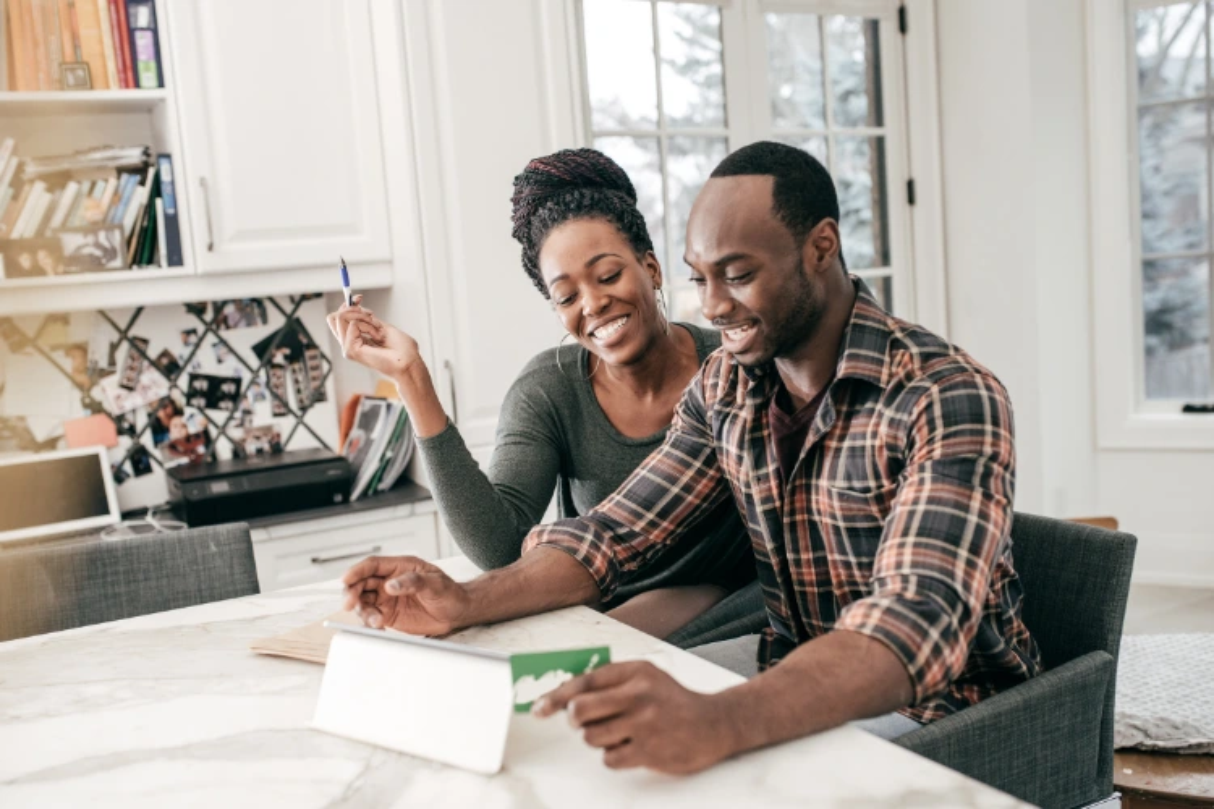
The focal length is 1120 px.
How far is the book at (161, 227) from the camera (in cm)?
261.9
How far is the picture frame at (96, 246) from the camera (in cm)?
256.6
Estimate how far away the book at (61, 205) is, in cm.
255.3
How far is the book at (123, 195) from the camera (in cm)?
259.4
